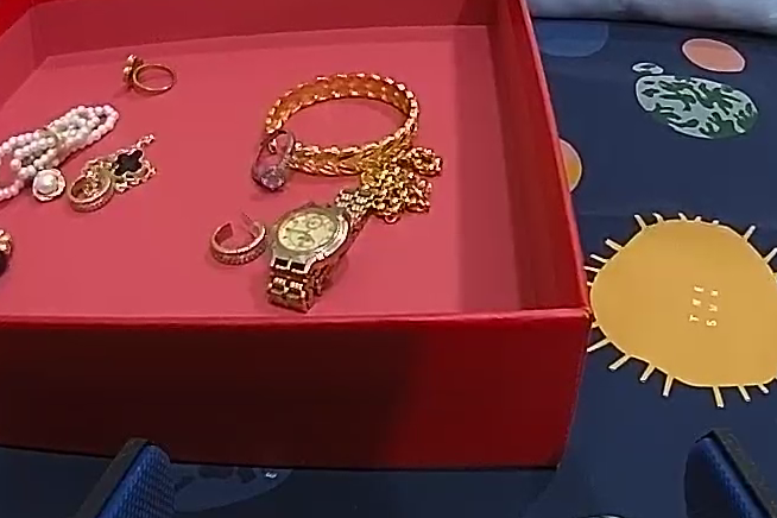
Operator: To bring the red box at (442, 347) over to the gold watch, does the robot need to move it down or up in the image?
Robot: Up
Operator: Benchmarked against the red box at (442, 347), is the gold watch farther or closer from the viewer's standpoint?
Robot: Farther
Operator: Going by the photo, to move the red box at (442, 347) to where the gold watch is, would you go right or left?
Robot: Left
